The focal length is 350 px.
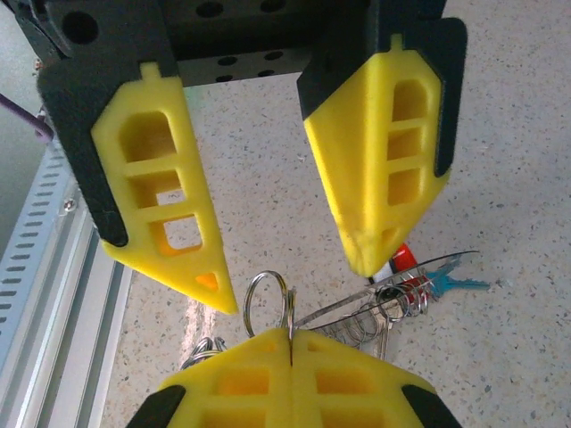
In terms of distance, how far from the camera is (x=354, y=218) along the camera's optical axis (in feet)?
0.346

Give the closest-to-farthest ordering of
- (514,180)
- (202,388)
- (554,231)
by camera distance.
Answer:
(202,388), (554,231), (514,180)

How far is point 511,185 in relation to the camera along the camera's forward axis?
28.0 cm

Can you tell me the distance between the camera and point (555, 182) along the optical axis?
27.7cm

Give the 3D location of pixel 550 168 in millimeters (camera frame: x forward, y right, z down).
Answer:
(283, 217, -41)

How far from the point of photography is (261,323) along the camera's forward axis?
0.255m

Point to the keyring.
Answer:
[288,308]

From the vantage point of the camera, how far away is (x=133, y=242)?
0.079m

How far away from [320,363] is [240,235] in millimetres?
225

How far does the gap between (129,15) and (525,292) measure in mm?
279

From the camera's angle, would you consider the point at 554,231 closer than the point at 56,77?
No

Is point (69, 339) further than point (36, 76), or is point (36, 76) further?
point (36, 76)

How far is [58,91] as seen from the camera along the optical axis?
0.065 metres

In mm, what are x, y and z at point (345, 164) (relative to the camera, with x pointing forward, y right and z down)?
(105, 18, -16)

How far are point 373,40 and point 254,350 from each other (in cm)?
7.5

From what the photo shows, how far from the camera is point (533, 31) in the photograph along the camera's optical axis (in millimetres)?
358

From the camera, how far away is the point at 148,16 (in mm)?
68

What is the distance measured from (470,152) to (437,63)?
24.9 cm
